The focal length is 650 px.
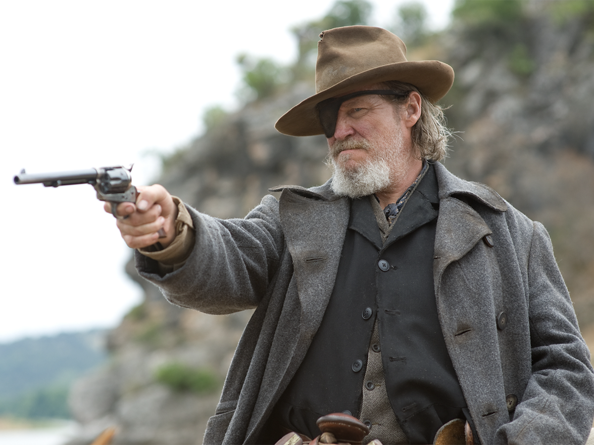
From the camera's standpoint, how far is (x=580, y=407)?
2.53 m

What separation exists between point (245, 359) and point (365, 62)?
4.88ft

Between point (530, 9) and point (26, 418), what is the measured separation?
56.7 meters

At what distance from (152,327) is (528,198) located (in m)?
17.7

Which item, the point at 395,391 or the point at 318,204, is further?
the point at 318,204

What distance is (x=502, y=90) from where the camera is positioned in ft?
81.0

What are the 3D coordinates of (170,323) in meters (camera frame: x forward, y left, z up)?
(29.73, 5.81, -4.63)

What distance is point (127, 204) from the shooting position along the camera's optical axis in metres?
2.14

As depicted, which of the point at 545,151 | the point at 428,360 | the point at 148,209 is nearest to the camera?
the point at 148,209

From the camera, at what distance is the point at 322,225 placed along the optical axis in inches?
116

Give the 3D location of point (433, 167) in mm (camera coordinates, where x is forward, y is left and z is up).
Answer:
(3286, -690, 278)

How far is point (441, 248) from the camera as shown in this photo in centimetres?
274

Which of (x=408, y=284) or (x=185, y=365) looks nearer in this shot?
(x=408, y=284)

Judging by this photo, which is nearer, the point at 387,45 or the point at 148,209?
the point at 148,209

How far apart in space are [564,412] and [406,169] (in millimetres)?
1333

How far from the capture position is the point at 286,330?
9.16ft

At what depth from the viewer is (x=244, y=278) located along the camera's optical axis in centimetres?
274

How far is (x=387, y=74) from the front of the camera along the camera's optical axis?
3.06 metres

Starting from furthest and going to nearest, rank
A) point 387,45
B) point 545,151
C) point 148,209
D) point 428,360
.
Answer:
point 545,151 > point 387,45 > point 428,360 > point 148,209

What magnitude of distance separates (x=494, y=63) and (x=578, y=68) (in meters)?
3.90

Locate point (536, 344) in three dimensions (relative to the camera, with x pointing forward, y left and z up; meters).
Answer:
(2.78, -1.02, -0.52)

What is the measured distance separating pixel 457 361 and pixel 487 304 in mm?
271

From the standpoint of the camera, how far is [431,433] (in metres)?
2.60
